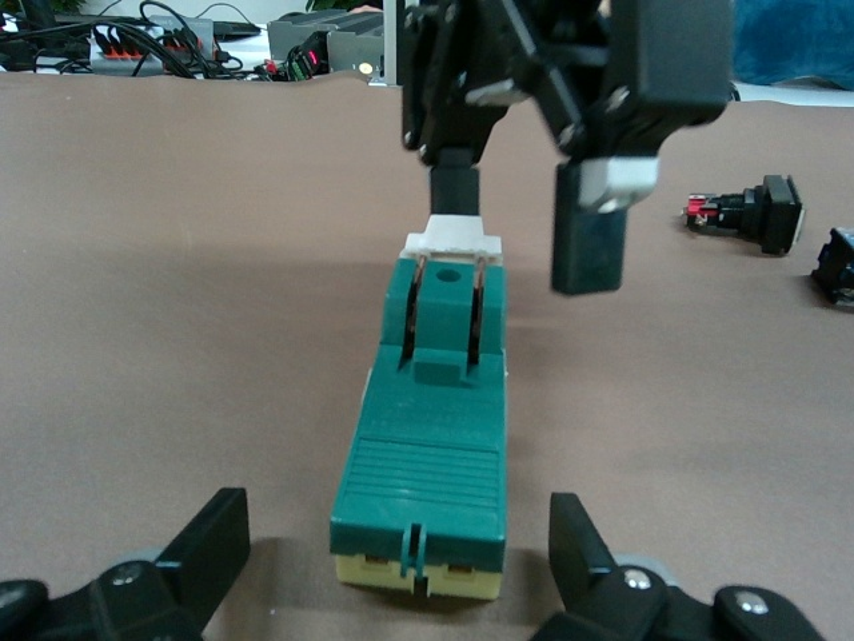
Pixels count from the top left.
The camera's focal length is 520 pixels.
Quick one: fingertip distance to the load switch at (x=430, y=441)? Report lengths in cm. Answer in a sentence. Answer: Distance from the claw tips to the load switch at (x=430, y=441) is estimated at 4.0 cm.
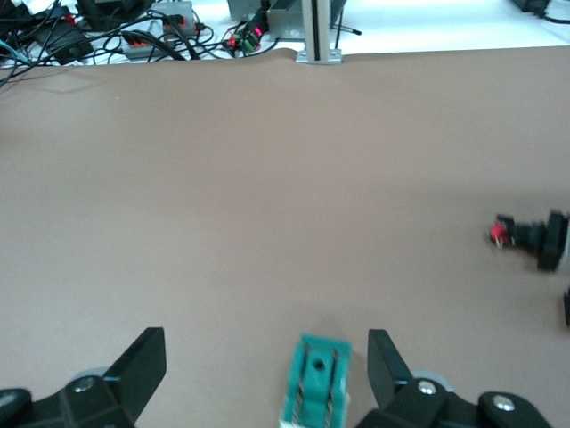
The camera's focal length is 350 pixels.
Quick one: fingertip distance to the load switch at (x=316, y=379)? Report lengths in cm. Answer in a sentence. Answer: Distance from the claw tips to the load switch at (x=316, y=379) is estimated at 10.0 cm.
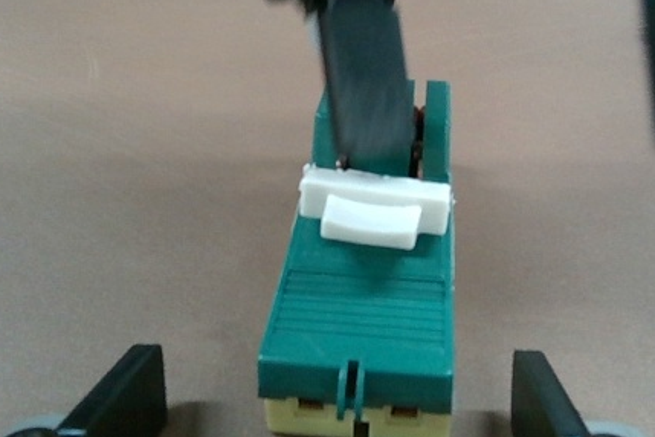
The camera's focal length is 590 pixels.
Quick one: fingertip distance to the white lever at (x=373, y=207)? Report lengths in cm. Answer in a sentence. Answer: Distance from the claw tips to the white lever at (x=373, y=207) is estimated at 5.2 cm.
